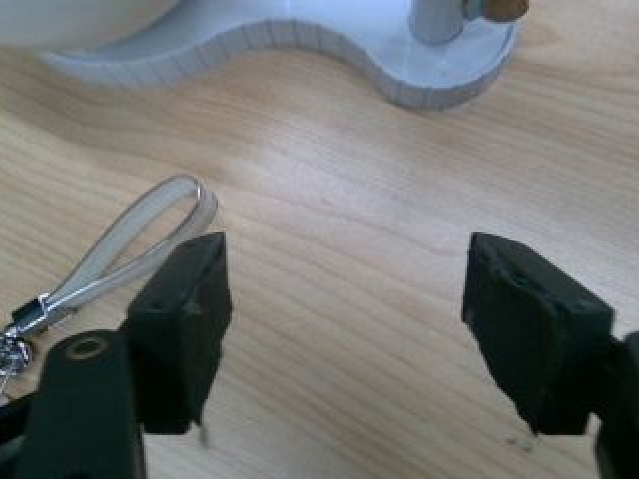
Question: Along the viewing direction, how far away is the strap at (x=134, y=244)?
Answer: approx. 0.175 meters

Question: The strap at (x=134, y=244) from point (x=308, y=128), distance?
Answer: approx. 0.085 meters

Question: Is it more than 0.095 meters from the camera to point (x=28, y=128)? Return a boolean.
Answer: true

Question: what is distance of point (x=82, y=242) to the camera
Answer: approx. 0.178 meters

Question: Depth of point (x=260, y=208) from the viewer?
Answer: approx. 0.171 meters

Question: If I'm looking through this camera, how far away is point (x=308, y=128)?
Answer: approx. 0.174 meters

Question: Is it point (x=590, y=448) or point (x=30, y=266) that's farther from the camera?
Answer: point (x=30, y=266)

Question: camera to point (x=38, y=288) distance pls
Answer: approx. 0.177 meters

